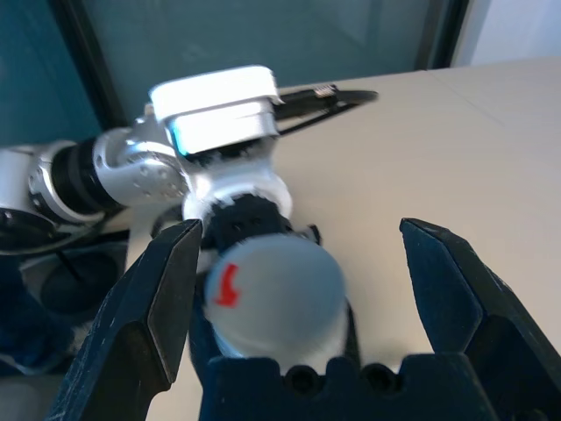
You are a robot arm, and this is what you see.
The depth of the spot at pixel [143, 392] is 78 millimeters.
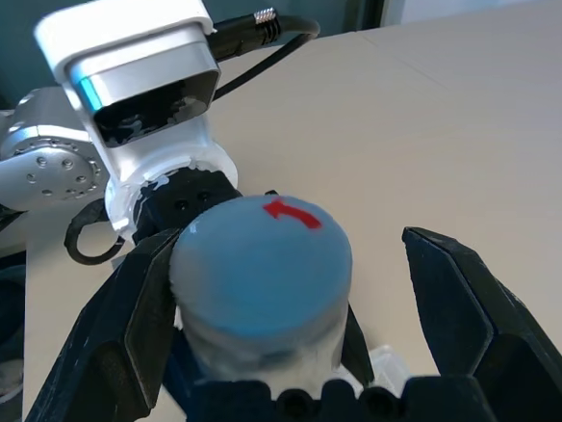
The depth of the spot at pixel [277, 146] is 498 millimeters.
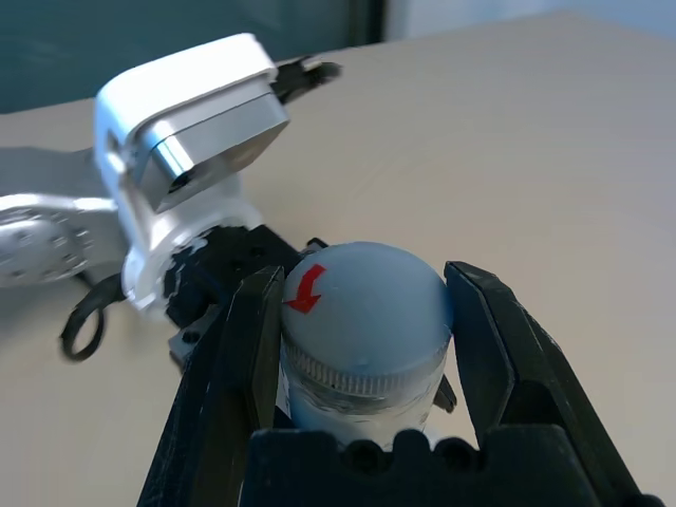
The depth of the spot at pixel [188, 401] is 78 millimeters.
